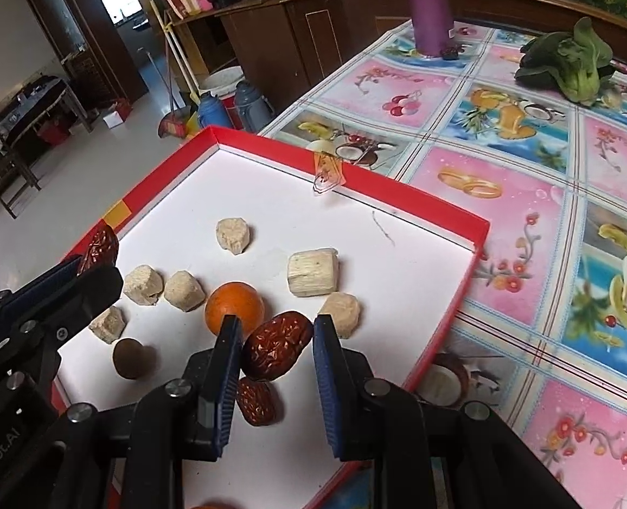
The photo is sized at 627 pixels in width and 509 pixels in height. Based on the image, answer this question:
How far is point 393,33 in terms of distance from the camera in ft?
1.354

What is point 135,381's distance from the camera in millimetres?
175

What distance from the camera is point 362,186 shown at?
22.1 centimetres

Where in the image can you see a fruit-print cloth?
(606,218)

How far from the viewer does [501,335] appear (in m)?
0.160

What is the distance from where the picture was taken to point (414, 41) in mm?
409

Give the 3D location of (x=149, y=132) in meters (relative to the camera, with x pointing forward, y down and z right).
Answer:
(2.157, -0.911, -1.212)

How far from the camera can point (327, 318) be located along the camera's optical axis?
11.6 cm

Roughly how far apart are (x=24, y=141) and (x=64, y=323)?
4106 mm

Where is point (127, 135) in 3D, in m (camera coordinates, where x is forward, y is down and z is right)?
(2.256, -0.951, -1.476)

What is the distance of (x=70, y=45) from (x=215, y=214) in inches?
179.72

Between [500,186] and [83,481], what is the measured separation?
0.274 m

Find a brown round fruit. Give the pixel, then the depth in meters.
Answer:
(134,358), 0.168 meters

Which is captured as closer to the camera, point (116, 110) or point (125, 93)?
point (116, 110)

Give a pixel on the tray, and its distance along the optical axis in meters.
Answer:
(408, 287), 0.186 meters

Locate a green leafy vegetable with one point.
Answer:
[568,60]

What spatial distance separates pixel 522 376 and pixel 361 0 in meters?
1.356

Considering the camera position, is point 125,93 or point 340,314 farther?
point 125,93

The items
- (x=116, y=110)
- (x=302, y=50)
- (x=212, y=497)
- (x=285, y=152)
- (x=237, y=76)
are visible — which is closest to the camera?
(x=212, y=497)

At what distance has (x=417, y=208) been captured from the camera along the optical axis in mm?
203

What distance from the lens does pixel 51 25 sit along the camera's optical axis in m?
2.428
